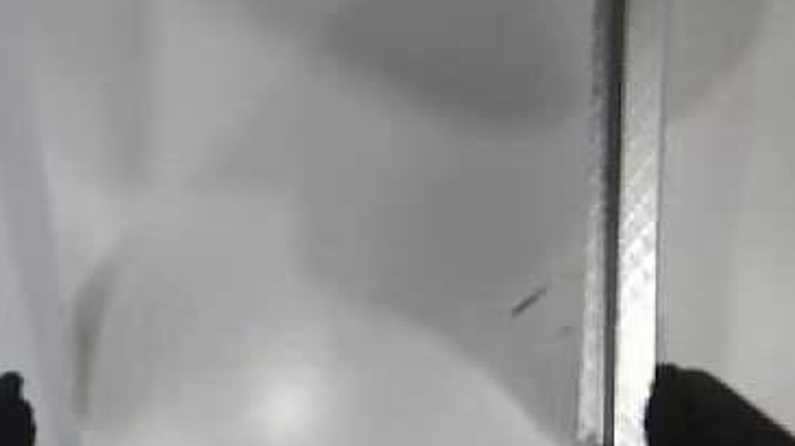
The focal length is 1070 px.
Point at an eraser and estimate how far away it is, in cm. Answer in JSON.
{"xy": [319, 170], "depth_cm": 12.0}
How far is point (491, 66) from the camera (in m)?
0.116
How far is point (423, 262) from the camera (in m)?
0.122
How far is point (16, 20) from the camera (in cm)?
14.7
